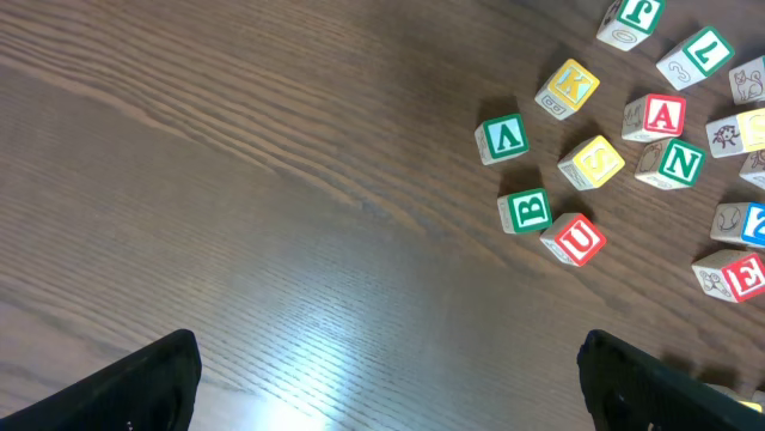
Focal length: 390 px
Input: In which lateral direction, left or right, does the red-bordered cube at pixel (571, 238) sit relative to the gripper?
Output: right
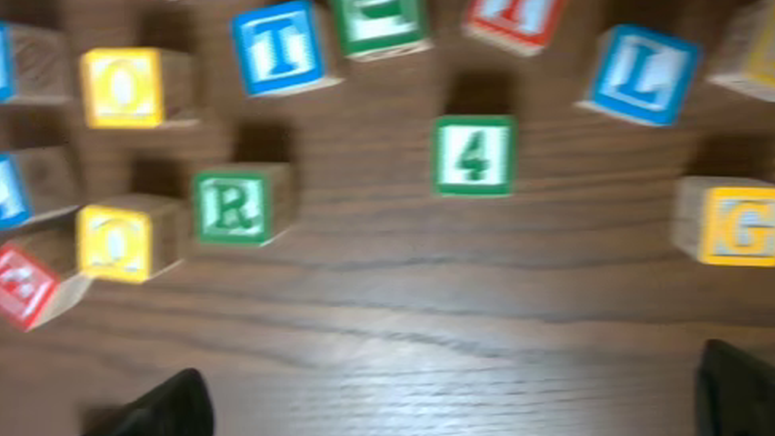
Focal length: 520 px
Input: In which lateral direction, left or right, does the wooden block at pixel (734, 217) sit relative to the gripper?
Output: right
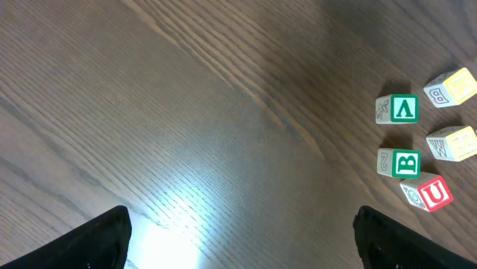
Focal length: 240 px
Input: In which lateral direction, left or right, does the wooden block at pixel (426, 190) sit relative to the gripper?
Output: right
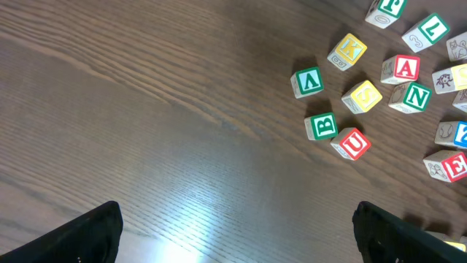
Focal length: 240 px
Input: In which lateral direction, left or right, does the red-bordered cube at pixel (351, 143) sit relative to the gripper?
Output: right
